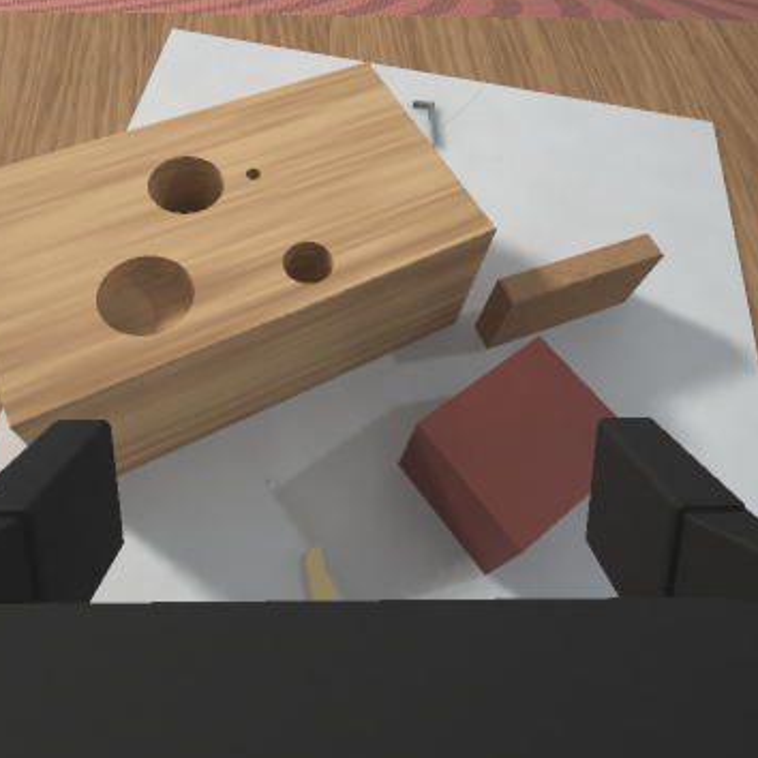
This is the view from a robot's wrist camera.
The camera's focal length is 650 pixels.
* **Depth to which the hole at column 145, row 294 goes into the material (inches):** 0.5 inches
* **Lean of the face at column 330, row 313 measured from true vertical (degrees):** 0°
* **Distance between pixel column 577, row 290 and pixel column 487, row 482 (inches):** 4.1 inches
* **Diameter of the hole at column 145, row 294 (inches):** 1.2 inches
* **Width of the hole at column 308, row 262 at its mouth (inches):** 0.7 inches
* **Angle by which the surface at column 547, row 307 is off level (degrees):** 90°
